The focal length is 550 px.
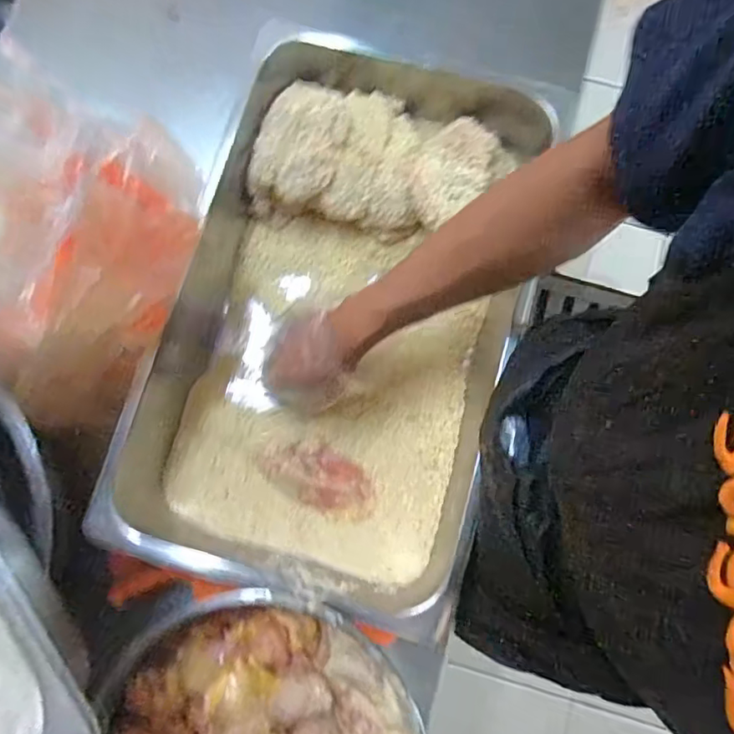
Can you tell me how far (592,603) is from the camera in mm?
327

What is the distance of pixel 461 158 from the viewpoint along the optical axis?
56.1cm

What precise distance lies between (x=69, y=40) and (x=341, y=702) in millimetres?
1010

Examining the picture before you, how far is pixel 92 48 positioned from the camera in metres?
0.880

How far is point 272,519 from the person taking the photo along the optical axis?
1.769 ft

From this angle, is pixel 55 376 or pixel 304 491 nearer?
pixel 55 376

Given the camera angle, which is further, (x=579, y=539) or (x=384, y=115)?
(x=384, y=115)

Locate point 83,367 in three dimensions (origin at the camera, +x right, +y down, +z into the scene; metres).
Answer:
(-0.248, 0.000, 0.479)

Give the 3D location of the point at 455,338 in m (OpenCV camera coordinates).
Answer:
(0.097, -0.031, 0.602)

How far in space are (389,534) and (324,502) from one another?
0.235 feet

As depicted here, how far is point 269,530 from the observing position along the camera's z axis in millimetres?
533

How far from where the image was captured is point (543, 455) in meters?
0.373

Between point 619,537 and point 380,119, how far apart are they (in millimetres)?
448

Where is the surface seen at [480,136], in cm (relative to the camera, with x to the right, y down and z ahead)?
(11.7, -23.7, 56.3)

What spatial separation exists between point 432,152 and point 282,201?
0.163 m

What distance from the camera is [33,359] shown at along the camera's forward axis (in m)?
0.456

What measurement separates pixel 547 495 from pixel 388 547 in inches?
8.55

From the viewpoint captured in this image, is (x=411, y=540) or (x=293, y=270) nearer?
(x=411, y=540)

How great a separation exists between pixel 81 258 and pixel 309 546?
0.325 m

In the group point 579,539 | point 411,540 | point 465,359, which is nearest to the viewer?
point 579,539

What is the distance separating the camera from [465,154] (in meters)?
0.562

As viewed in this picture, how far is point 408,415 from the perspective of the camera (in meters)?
0.570

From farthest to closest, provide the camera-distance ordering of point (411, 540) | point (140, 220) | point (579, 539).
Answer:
point (411, 540) → point (140, 220) → point (579, 539)
